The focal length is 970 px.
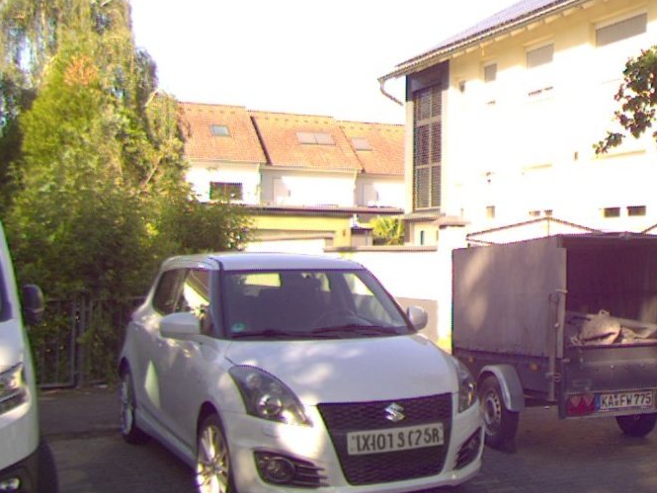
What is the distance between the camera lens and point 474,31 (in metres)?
22.4

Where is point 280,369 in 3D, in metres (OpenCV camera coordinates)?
(-0.25, 0.68, 5.72)

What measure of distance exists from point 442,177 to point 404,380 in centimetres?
2012

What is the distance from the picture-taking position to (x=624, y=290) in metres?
8.11

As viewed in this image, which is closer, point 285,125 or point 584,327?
point 584,327

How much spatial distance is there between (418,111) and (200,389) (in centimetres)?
2188

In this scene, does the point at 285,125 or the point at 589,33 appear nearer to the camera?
the point at 589,33

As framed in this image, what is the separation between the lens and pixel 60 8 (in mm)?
33364

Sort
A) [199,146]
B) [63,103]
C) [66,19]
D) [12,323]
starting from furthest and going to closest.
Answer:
[199,146] > [66,19] > [63,103] > [12,323]

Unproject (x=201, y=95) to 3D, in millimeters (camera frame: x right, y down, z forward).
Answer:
(-7064, -8434, 58551)

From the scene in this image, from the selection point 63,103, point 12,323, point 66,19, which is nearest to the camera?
point 12,323

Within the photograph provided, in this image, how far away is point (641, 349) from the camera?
7155 millimetres

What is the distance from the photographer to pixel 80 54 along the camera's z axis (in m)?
29.4

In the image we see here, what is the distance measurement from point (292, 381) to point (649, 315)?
10.9 ft

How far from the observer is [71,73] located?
2858 cm

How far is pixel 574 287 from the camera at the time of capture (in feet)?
29.1

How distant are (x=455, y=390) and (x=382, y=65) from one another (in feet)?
72.8

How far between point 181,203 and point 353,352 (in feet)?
32.0

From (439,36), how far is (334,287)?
17.8m

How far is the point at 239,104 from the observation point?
192ft

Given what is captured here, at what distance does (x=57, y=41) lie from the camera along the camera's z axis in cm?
3146

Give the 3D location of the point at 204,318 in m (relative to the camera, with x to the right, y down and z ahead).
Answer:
(-0.78, 0.45, 6.60)

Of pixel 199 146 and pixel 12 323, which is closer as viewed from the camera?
pixel 12 323
